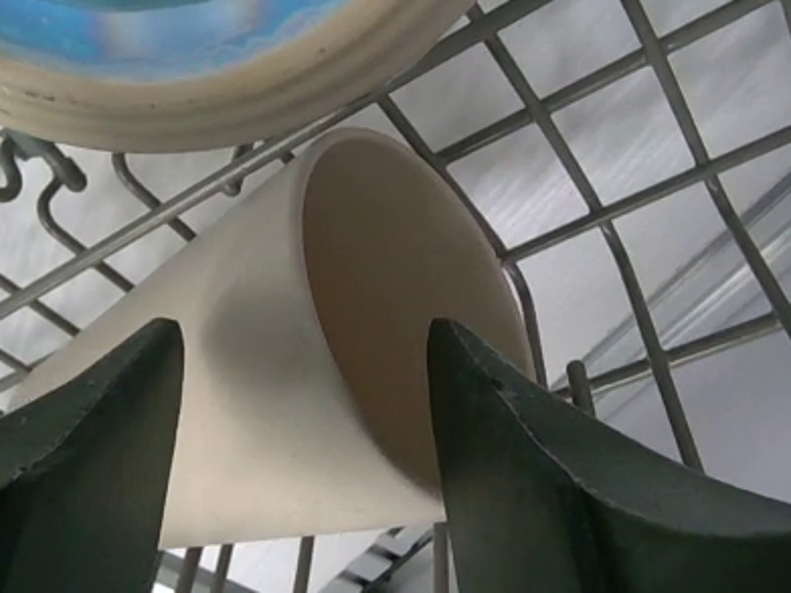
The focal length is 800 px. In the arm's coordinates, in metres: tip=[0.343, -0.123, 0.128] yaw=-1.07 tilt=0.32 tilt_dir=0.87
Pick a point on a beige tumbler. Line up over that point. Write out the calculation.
Beige tumbler: at (264, 367)
Going straight down, the gripper lands at: (301, 337)
Offset right in the picture ≈ -0.006 m
Offset up in the picture ≈ -0.003 m
Picture right, in the arm's axes = (cos(yaw), sin(yaw)) = (cos(-1.07), sin(-1.07)) = (0.480, -0.877)
Picture up, in the arm's axes = (-sin(yaw), cos(yaw)) = (0.877, 0.480)
Move = offset right × picture right + offset up × picture up = -0.006 × (0.480, -0.877) + (-0.003) × (0.877, 0.480) = (-0.006, 0.004) m
New position = tip + move = (0.343, -0.123) + (-0.006, 0.004) = (0.337, -0.119) m
Distance to move = √((-0.006)² + 0.004²) = 0.007 m
Already lined up (within 0.02 m)? 0.007 < 0.02, so yes
